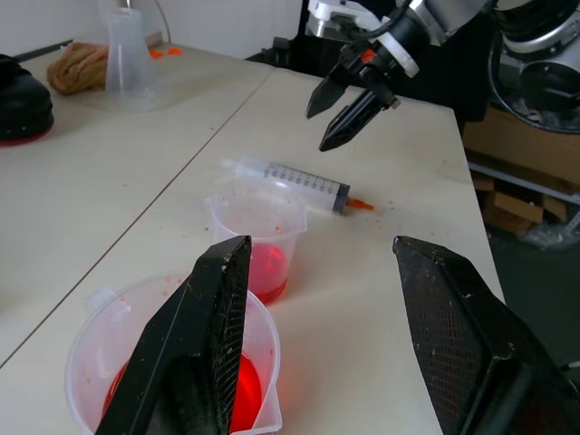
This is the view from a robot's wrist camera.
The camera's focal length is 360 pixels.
pixel column 461, row 401 z-depth:
64 millimetres
less depth (pixel column 237, row 296 vs pixel column 46, row 126):
pixel column 237, row 296
measured distance pixel column 534, row 73 to pixel column 493, row 13:
69 millimetres
less depth (pixel column 420, row 207 vs pixel column 534, row 73):
pixel column 534, row 73
pixel column 493, row 13 camera depth:
304 millimetres
